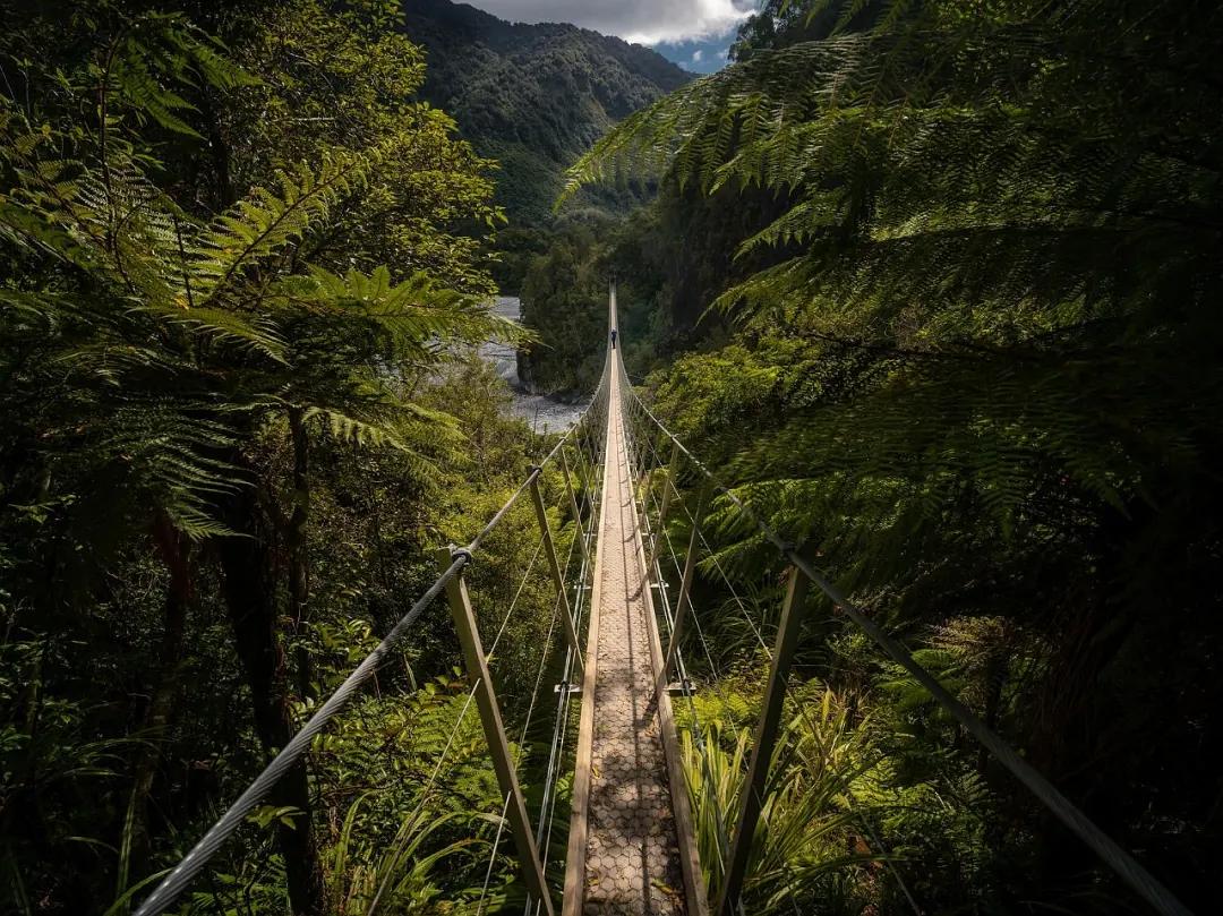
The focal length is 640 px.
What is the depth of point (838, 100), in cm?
209.5
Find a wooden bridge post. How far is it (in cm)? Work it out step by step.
Position in the image: (495, 734)
Opposite edges: (444, 547), (547, 914)
Apparent size = √((547 − 444)² + (914 − 547)²) = 381 px
Real size ≈ 160.4 cm
Distance from the camera = focal length × real size ÷ apparent size = 640 × 160.4 ÷ 381 = 269.4 cm
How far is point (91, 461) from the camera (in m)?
2.02
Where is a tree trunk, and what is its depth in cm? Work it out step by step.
Position in the image: (270, 686)
Opposite edges: (236, 495), (309, 914)
Apparent size = √((309 − 236)² + (914 − 495)²) = 425 px
Real size ≈ 202.0 cm
Distance from the camera = focal length × real size ÷ apparent size = 640 × 202.0 ÷ 425 = 304.2 cm
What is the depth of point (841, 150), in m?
2.17
